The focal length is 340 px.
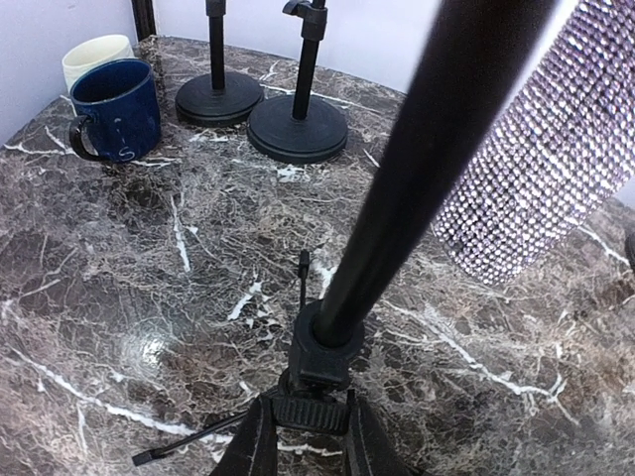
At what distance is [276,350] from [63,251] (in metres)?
0.213

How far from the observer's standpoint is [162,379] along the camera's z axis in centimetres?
21.2

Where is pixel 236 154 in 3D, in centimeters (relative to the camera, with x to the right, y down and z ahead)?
(-7.5, -8.9, 34.4)

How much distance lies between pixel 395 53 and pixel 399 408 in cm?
46.2

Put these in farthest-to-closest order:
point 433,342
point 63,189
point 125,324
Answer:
point 63,189, point 433,342, point 125,324

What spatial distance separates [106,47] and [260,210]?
1.050 feet

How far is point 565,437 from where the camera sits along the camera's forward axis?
0.204 meters

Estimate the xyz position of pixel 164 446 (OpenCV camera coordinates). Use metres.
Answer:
(-0.097, 0.139, 0.185)

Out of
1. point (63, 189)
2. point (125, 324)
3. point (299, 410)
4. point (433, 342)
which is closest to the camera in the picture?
point (299, 410)

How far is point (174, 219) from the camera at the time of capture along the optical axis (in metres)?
0.290

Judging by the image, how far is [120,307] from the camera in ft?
0.777

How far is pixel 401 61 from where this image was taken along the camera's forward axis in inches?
17.76

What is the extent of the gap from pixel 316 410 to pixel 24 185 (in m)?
0.403

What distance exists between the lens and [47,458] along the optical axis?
0.522ft

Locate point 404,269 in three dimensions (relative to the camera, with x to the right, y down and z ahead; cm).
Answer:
(8.3, 2.6, 28.7)

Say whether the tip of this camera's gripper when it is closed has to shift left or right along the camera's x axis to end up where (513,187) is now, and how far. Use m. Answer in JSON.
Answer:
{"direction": "right", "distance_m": 0.052}

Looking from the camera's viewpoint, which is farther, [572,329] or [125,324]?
[572,329]

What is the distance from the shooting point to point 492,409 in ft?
0.722

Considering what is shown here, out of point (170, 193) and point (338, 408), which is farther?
point (170, 193)

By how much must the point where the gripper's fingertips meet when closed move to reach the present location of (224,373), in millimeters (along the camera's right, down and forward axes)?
(-59, 42, 128)

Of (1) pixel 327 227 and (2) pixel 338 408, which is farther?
(1) pixel 327 227

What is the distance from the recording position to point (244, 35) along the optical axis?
50.4cm

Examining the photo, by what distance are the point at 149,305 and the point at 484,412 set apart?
0.905ft

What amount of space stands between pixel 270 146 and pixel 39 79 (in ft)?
1.380

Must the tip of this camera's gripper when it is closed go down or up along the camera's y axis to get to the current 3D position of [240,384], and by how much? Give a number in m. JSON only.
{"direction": "down", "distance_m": 0.048}

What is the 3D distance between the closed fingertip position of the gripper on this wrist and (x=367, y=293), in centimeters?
5.5

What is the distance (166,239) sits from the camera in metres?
0.277
